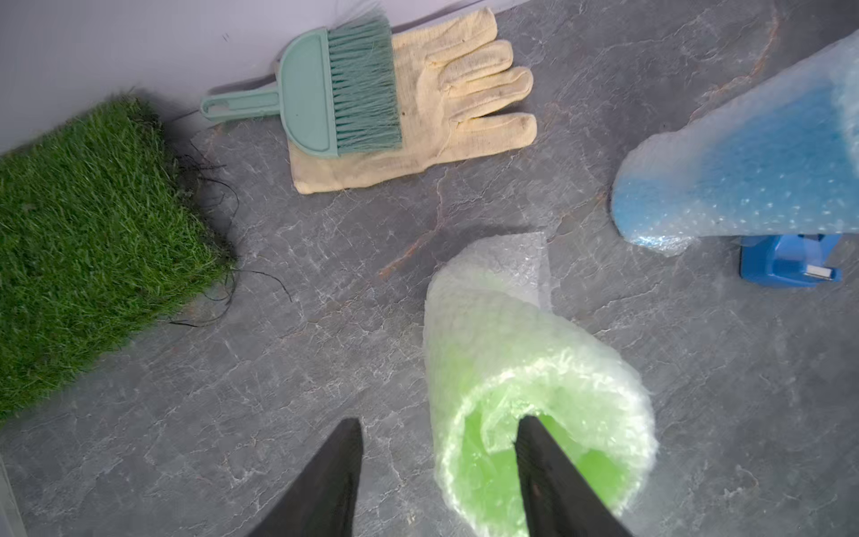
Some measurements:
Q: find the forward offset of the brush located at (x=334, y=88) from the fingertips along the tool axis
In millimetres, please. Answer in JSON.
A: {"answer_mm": 274}
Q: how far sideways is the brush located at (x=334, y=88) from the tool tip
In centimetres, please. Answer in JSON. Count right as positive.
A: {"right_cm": -9.5}
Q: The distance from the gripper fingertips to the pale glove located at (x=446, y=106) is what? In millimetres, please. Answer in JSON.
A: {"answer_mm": 281}
